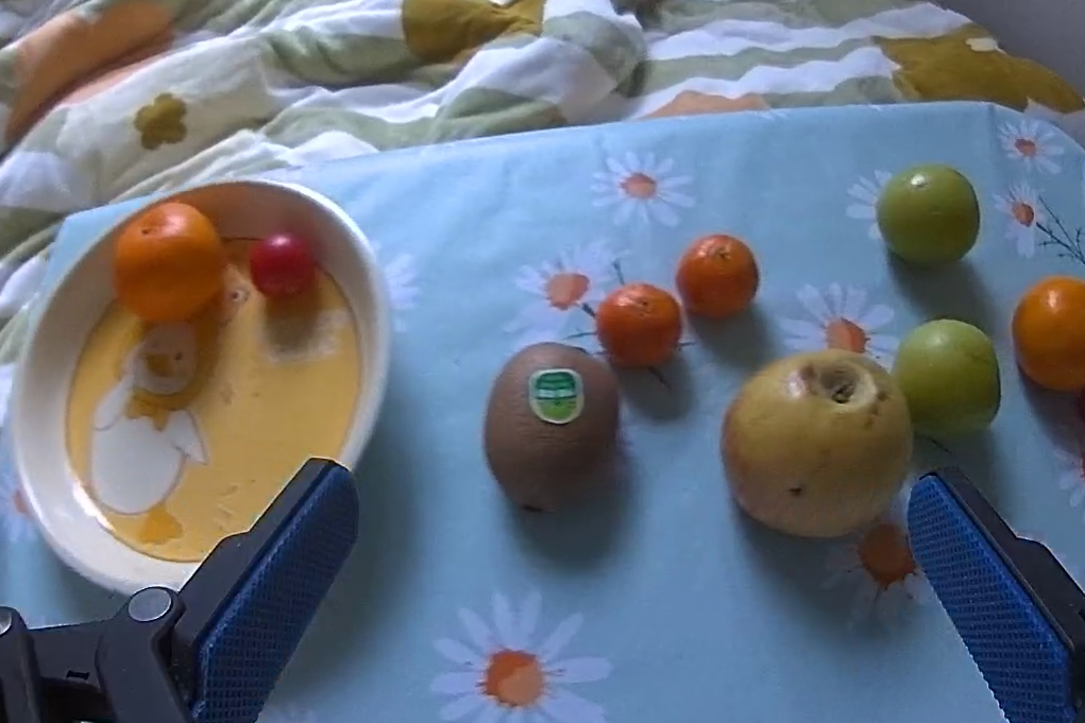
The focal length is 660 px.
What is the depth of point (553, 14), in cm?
65.5
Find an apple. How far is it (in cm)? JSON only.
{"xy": [820, 428], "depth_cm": 20.6}
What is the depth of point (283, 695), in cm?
18.1
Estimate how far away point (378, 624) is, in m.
0.205
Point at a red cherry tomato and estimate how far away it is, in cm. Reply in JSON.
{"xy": [283, 265], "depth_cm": 25.9}
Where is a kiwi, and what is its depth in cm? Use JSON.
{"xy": [548, 433], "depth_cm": 22.4}
